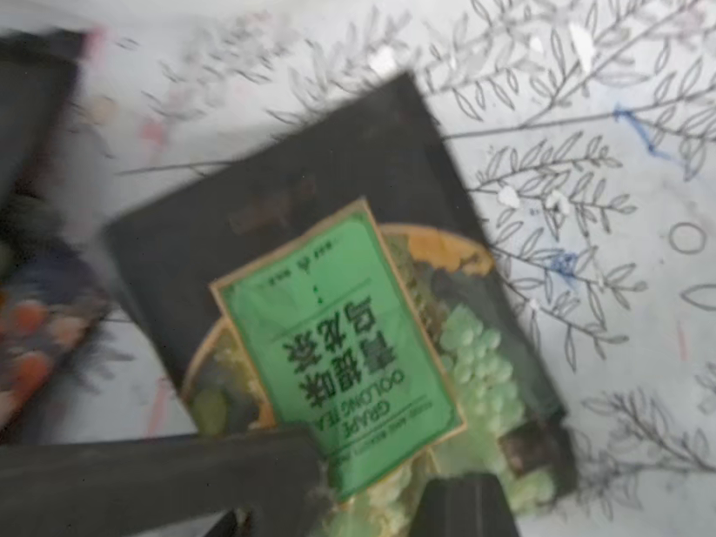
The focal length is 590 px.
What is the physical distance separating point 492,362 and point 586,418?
0.021 meters

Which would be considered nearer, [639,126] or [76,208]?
[639,126]

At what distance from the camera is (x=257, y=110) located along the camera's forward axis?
151 mm

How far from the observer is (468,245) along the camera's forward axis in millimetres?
123

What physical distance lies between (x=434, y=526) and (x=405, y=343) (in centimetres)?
4.4

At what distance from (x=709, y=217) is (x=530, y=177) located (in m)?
0.036

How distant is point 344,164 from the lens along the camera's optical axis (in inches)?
5.24

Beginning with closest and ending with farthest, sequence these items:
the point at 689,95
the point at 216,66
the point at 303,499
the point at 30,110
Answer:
the point at 689,95
the point at 303,499
the point at 216,66
the point at 30,110

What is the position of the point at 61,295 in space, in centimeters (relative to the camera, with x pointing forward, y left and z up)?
(17.6, 7.7, -0.5)

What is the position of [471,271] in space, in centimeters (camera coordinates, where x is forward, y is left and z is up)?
(12.2, -2.4, 0.0)

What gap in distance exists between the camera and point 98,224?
0.577ft

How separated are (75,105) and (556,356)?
5.88 inches

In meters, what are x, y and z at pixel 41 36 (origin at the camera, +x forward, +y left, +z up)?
(0.184, 0.092, 0.065)

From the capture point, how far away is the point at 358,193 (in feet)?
0.428

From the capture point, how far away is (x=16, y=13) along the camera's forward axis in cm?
15.3

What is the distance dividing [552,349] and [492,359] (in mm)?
12

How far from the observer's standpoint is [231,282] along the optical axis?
0.445 feet

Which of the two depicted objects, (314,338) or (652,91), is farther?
(314,338)

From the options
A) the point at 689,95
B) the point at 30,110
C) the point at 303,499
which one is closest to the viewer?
the point at 689,95

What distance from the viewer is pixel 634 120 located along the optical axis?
107 millimetres

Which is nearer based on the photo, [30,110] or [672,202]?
[672,202]

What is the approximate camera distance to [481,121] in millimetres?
122

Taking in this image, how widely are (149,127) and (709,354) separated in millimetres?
146
